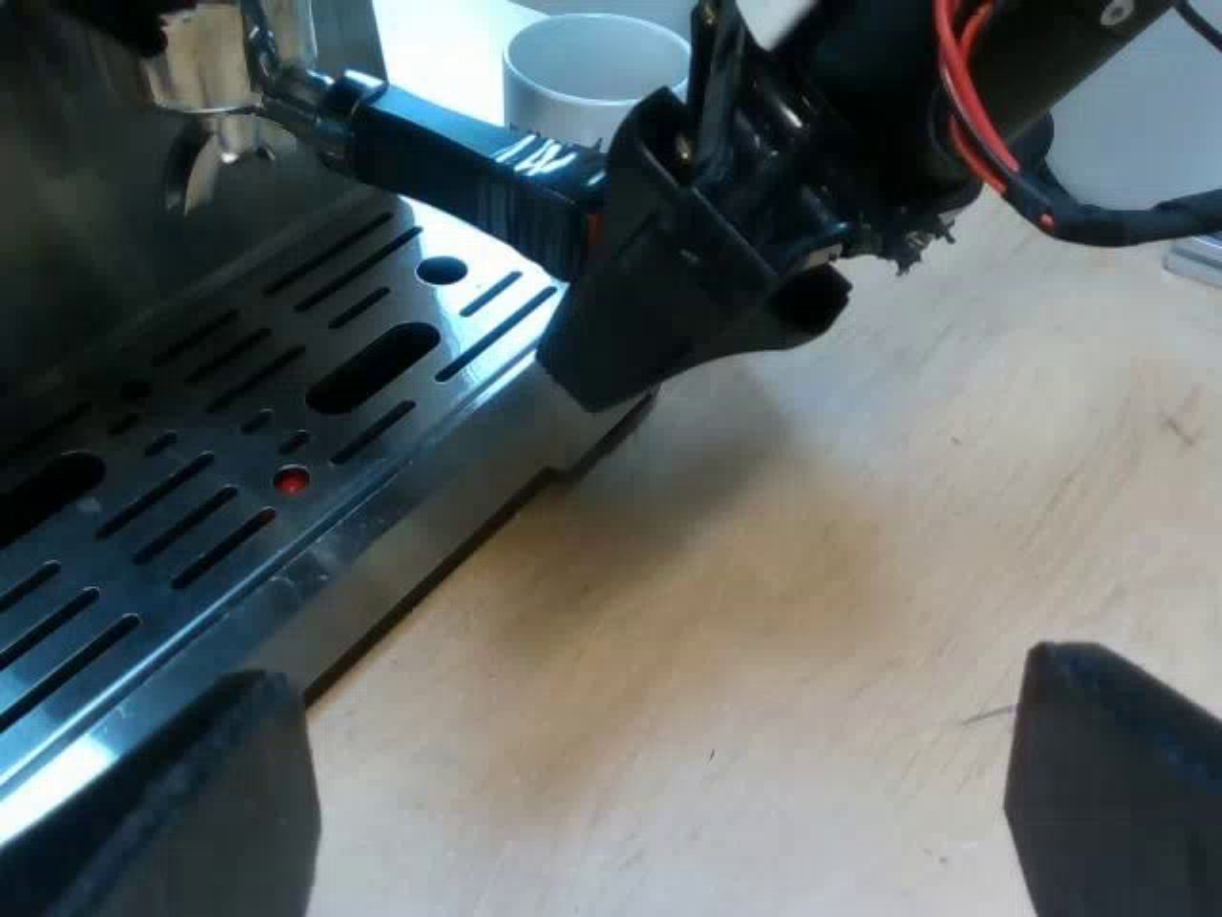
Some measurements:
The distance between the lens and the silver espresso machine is 374 millimetres.
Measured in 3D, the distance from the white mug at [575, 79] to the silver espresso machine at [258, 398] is 226 millimetres.
